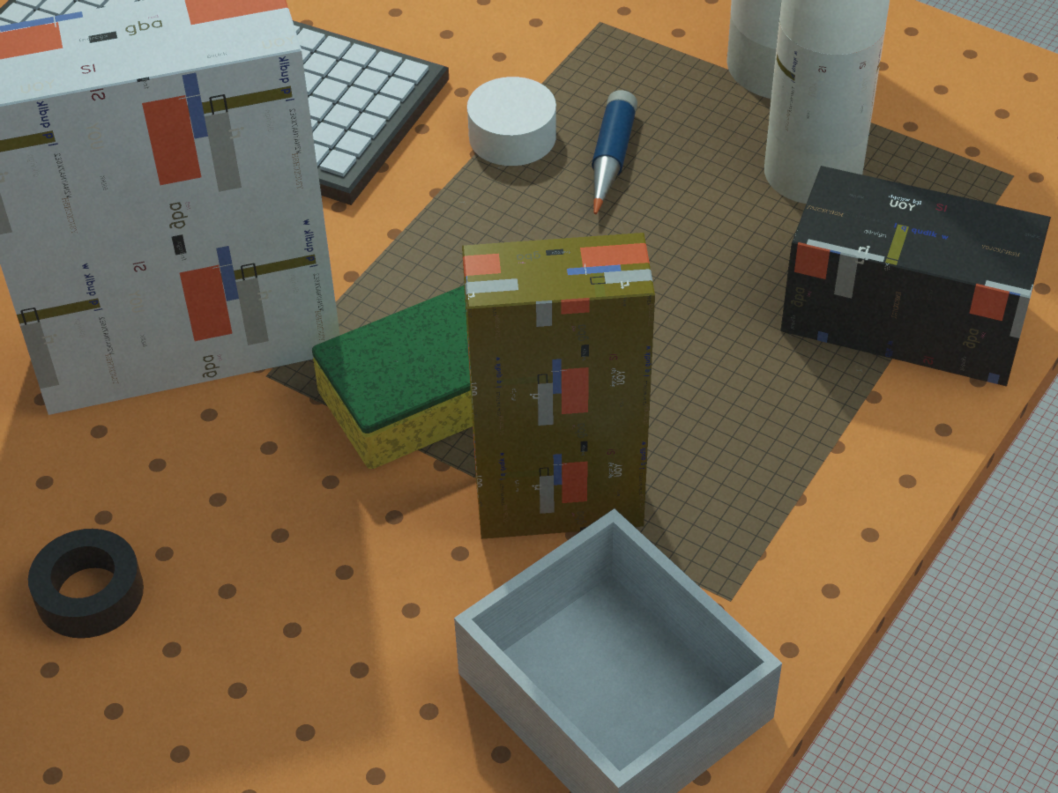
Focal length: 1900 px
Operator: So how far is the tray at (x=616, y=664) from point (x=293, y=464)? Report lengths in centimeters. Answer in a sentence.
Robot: They're about 21.5 cm apart.
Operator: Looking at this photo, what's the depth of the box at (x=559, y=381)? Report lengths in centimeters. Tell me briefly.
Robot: Depth: 90.2 cm.
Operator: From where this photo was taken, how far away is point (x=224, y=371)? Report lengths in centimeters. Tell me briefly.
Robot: 106.3 cm, roughly.
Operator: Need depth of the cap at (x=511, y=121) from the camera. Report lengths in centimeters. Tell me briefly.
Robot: 116.8 cm, roughly.
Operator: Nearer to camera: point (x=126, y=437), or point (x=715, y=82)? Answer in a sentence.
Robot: Pretty sure it's point (x=126, y=437).
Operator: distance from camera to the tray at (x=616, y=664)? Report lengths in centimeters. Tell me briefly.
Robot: Maybe 93.6 cm.
